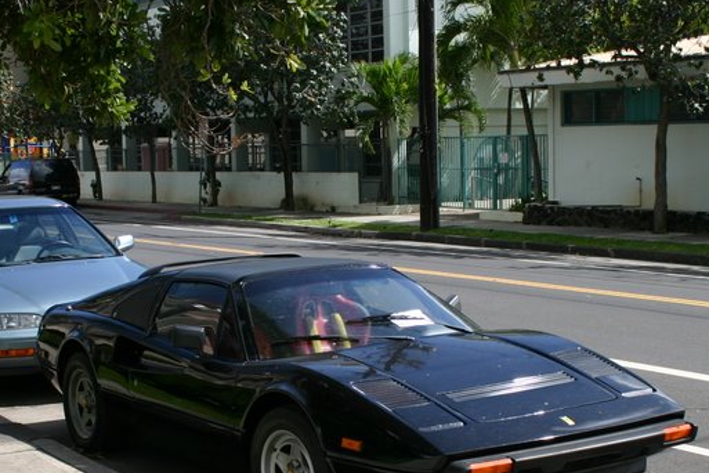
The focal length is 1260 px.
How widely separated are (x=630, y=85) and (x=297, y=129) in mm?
15731

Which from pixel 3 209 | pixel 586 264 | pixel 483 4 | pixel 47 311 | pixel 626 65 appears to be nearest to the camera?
pixel 47 311

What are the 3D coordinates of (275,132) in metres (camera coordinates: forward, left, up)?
(36.83, 2.28, 3.01)

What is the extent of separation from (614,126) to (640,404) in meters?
21.9

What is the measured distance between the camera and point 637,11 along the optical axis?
23.2 metres

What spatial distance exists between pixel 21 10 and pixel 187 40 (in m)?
1.24

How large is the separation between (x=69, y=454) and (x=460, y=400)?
327cm

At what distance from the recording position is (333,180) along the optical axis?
37.0 meters

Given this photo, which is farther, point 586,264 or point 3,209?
point 586,264

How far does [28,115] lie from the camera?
163ft

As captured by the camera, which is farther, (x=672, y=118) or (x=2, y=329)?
(x=672, y=118)

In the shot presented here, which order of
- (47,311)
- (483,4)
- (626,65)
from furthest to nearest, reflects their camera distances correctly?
(483,4)
(626,65)
(47,311)

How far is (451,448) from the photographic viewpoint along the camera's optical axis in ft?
18.7

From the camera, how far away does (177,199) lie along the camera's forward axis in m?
45.6

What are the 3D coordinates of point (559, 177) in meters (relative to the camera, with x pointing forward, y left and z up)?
(28.85, -4.64, 1.33)

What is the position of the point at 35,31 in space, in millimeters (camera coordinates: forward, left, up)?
(7990, 1995, 1279)

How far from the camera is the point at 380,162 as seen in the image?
36719mm

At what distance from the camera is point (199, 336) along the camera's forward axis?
24.2 feet

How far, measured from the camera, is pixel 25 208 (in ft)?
40.4

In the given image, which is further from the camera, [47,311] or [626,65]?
[626,65]

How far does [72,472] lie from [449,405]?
2745mm

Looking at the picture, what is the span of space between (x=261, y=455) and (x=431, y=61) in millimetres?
20731

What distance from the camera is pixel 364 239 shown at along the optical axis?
27.8m
